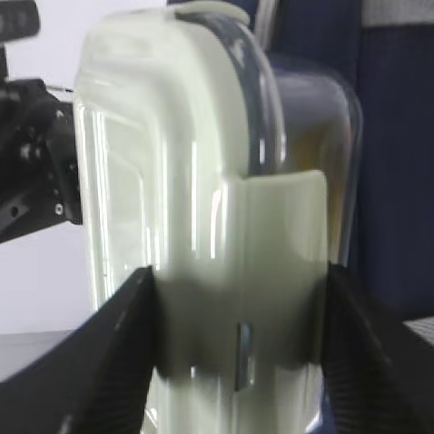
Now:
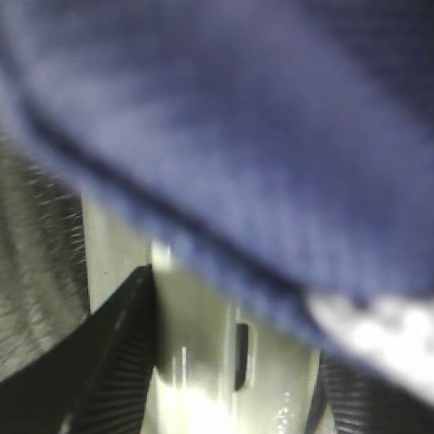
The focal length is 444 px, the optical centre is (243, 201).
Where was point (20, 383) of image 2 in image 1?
on the gripper
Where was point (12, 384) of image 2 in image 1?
on the gripper
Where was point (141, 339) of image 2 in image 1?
on the gripper
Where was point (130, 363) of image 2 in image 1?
on the gripper
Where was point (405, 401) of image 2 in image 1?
on the gripper
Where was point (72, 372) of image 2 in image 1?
on the gripper
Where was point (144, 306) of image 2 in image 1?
on the gripper
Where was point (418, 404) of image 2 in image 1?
on the gripper
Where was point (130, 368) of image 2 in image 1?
on the gripper
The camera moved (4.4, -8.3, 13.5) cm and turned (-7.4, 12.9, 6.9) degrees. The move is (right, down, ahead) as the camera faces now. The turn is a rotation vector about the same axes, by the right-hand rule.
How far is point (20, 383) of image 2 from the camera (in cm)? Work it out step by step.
Match in image 1: it moves with the camera, so can't triangulate
Depth ≈ 6.9 cm
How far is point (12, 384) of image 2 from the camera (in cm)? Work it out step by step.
Match in image 1: it moves with the camera, so can't triangulate
Depth ≈ 6.9 cm
